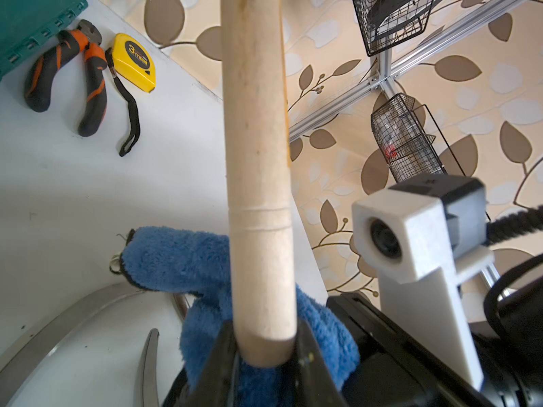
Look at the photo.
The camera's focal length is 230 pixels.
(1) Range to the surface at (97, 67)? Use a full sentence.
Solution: The distance between the camera and the surface at (97, 67) comes out to 24.1 centimeters.
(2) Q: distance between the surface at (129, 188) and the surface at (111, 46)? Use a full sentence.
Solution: The Euclidean distance from the surface at (129, 188) to the surface at (111, 46) measures 19.5 centimeters.
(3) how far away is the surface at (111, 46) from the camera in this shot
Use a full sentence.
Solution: The surface at (111, 46) is at a depth of 29.2 centimeters.
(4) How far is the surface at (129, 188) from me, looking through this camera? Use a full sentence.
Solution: The distance between the camera and the surface at (129, 188) comes out to 24.1 centimeters.
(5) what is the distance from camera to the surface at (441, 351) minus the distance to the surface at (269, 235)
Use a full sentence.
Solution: Depth-wise, the surface at (441, 351) exceeds the surface at (269, 235) by 3.9 centimeters.
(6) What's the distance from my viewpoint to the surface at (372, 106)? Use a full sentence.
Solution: In camera coordinates, the surface at (372, 106) has a depth of 76.6 centimeters.
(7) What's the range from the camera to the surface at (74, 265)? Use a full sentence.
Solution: From where the picture was taken, the surface at (74, 265) is about 17.4 centimeters away.
